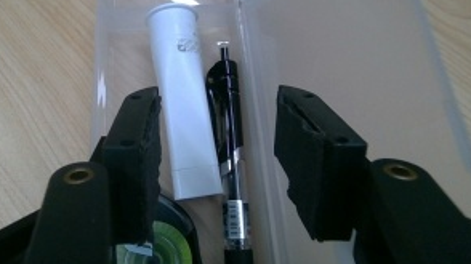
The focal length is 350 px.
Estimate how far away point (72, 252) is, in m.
0.05
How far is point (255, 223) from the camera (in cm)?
15.6
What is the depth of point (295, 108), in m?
0.09
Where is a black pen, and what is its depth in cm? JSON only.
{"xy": [221, 74], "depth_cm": 17.3}
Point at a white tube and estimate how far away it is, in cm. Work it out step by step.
Location: (172, 18)
Endpoints: (169, 5), (197, 195)
Span in pixels = sqrt((197 - 169)**2 + (195 - 5)**2) = 192 px
Real span ~ 8.6 cm
Distance = focal length * real span / span in pixels = 350 * 8.6 / 192 = 15.7 cm
